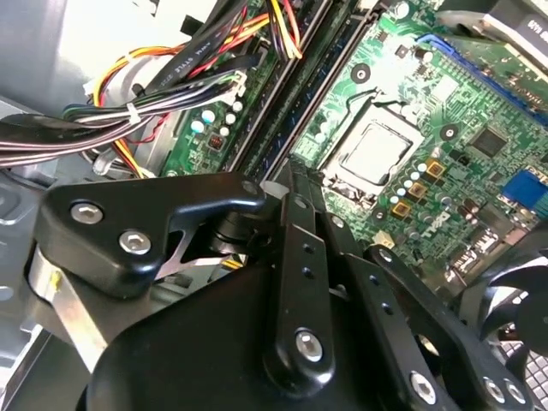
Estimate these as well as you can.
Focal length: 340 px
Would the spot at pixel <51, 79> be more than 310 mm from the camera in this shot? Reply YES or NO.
NO
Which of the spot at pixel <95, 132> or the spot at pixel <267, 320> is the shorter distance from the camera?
It looks like the spot at pixel <267, 320> is nearer.
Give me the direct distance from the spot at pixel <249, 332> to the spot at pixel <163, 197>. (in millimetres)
Looks like 42 mm.
